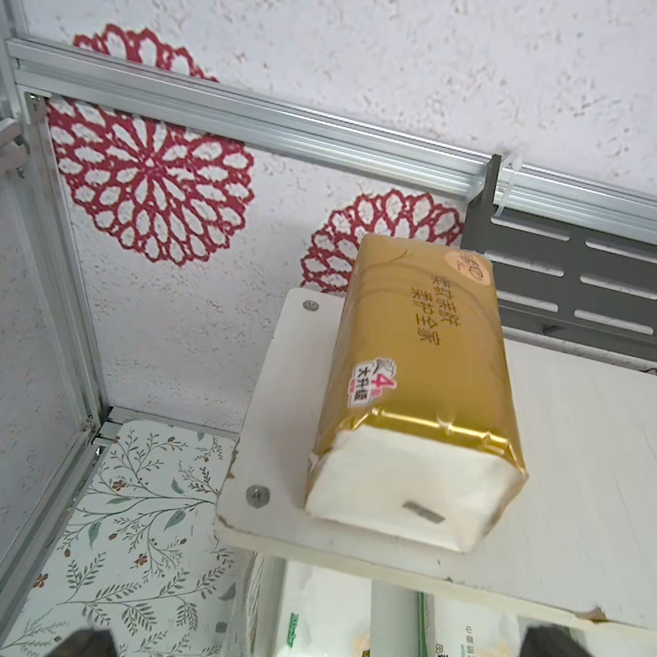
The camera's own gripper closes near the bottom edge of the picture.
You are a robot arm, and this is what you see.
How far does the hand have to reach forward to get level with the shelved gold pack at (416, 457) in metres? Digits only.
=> 0.087
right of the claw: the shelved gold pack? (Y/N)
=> Y
